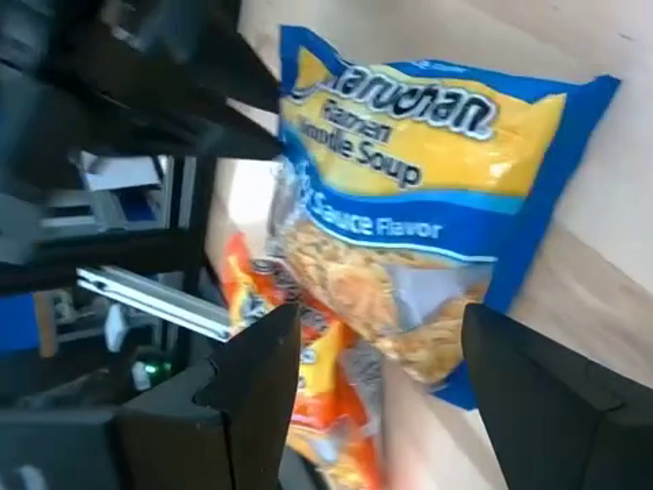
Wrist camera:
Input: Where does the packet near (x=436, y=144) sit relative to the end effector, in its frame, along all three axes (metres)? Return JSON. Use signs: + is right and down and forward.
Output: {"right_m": 0.019, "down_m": -0.037, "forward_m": 0.047}
